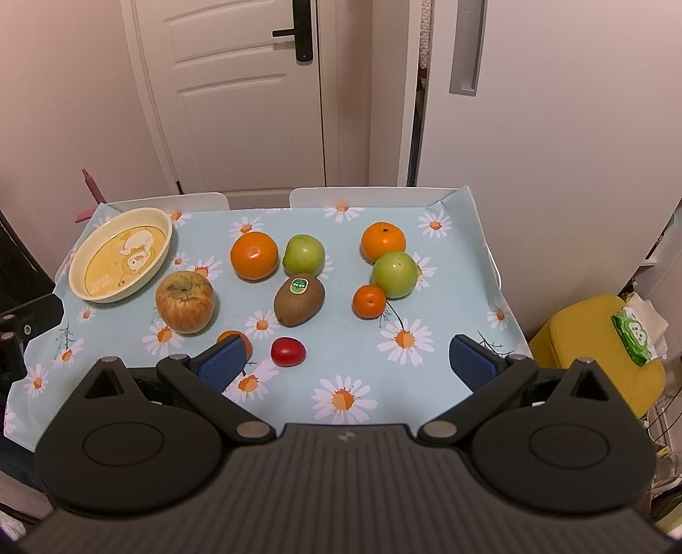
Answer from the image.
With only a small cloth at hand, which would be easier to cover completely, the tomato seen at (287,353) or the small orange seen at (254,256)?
The tomato.

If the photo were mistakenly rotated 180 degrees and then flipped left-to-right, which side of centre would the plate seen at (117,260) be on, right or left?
Left.

